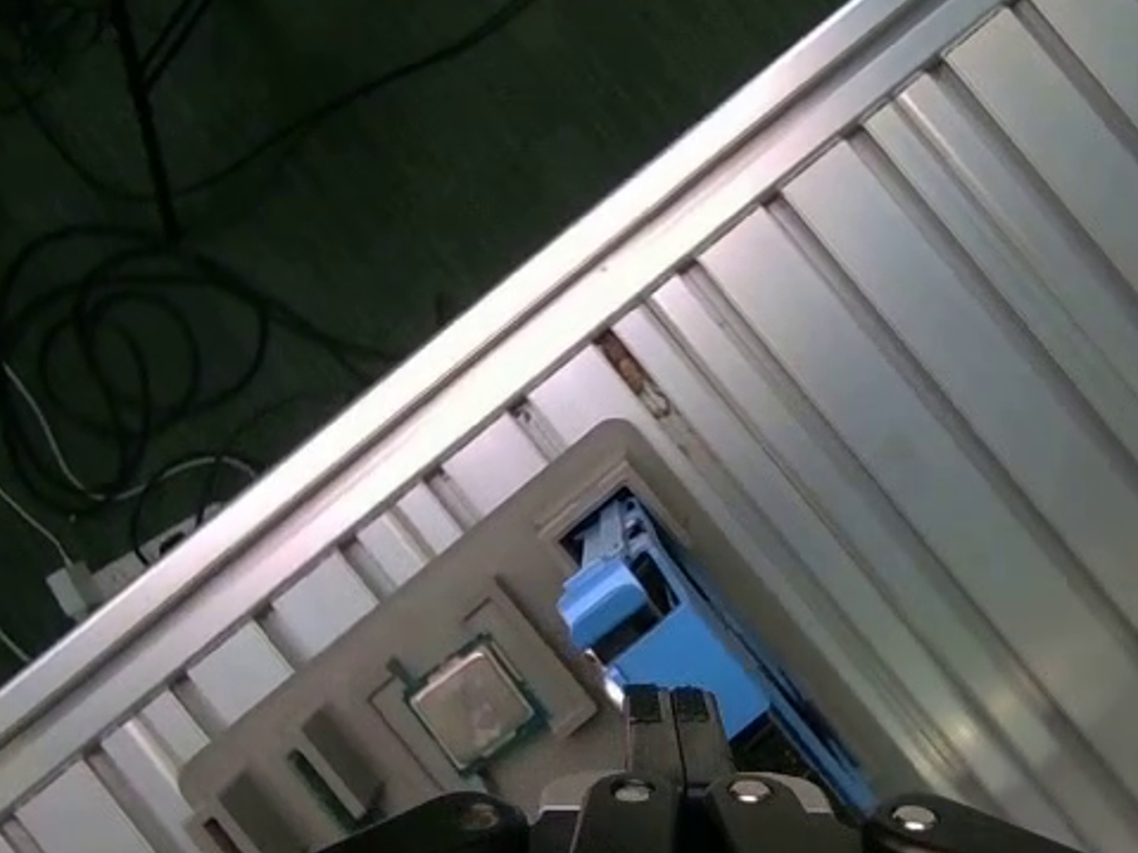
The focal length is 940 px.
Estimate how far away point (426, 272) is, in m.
1.177
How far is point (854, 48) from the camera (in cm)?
34.7
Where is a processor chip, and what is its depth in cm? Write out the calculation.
Pixel: (471, 704)
Opposite edges: (441, 665), (502, 747)
Size in the image = √((502 - 441)² + (747 - 665)²) = 102 px
Real size ≈ 3.5 cm
Depth = focal length × real size / size in the image = 940 × 3.5 / 102 = 32.3 cm
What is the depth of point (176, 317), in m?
1.181
